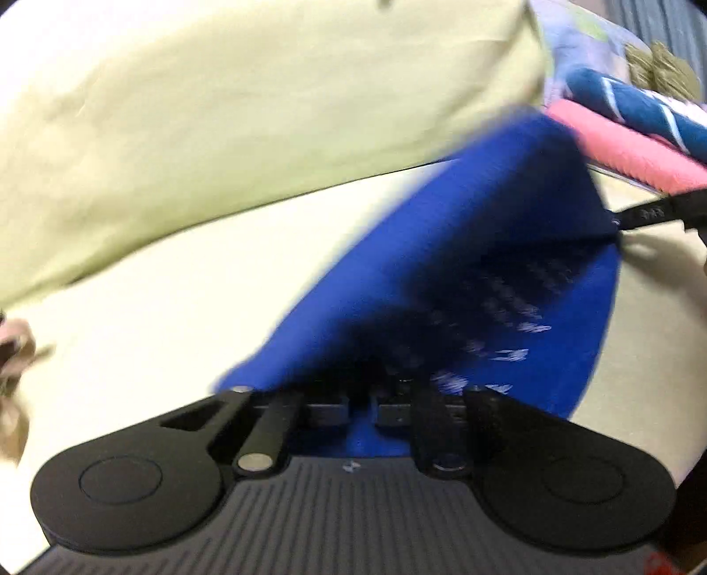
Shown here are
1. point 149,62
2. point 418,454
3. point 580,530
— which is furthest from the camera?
point 149,62

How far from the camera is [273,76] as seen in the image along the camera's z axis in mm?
412

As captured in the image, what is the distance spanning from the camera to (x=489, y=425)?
74mm

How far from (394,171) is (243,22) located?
357mm

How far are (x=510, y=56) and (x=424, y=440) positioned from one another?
0.697 m

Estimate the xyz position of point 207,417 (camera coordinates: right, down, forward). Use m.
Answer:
(-0.042, 0.035, 0.083)

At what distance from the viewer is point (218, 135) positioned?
0.428 meters

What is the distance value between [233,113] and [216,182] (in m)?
0.110

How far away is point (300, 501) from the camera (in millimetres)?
51

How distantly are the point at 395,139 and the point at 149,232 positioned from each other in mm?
432

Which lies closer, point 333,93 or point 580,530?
point 580,530

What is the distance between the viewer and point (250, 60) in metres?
0.390

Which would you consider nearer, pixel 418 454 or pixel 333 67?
pixel 418 454

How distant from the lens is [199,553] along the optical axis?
0.115 feet

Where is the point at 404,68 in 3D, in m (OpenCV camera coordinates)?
(0.076, -0.368, 0.456)

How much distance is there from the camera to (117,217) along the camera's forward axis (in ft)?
1.408

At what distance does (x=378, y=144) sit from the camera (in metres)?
0.508
